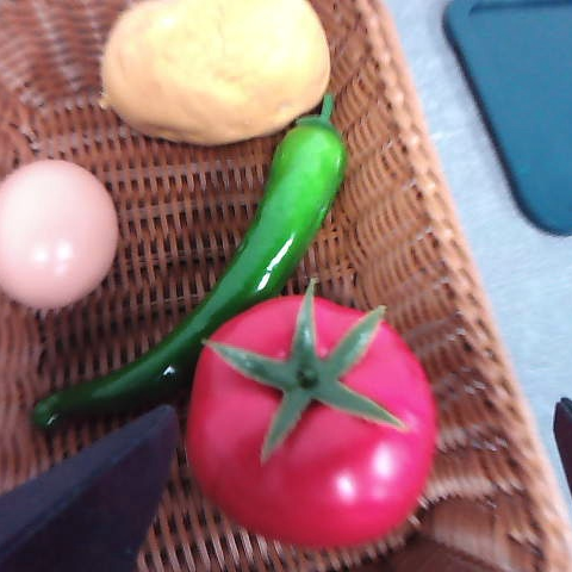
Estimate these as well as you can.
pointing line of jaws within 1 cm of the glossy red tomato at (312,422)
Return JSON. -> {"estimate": false}
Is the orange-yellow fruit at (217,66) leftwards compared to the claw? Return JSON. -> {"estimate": true}
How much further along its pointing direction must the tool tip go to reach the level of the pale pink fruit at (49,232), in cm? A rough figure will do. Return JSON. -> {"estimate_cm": 8}
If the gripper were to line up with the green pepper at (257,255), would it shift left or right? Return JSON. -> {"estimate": "left"}
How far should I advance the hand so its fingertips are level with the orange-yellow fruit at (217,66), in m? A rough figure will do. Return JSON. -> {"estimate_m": 0.12}
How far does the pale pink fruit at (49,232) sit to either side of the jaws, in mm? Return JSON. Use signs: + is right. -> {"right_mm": -112}
